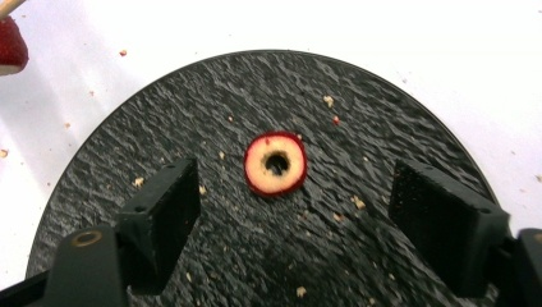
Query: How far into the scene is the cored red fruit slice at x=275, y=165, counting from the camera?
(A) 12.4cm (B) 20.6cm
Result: A
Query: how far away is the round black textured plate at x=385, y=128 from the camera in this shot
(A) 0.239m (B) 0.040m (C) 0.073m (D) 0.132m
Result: D
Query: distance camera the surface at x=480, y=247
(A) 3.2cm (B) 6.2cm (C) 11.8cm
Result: B
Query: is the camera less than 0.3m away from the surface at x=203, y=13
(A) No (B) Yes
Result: B
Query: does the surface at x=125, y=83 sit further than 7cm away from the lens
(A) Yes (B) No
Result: A
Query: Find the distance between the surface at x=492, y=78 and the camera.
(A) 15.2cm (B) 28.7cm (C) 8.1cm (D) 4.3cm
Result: A
